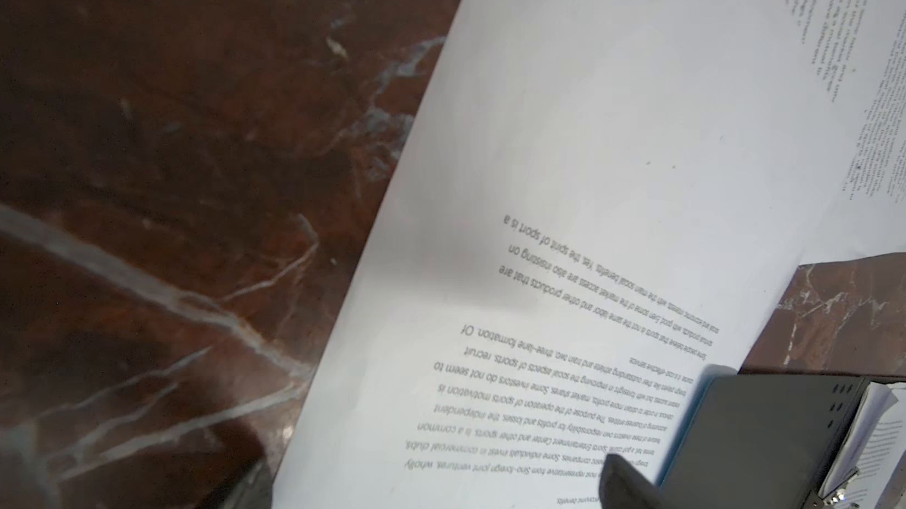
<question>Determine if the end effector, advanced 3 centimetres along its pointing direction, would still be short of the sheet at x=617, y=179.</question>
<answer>yes</answer>
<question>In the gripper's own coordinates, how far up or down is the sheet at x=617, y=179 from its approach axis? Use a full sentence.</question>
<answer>For the arm to point straight at the sheet at x=617, y=179, its up/down shift in gripper coordinates is 5.7 centimetres up.</answer>
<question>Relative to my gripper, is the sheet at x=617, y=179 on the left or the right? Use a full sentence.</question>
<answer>With respect to the fingers, the sheet at x=617, y=179 is located on the right.</answer>
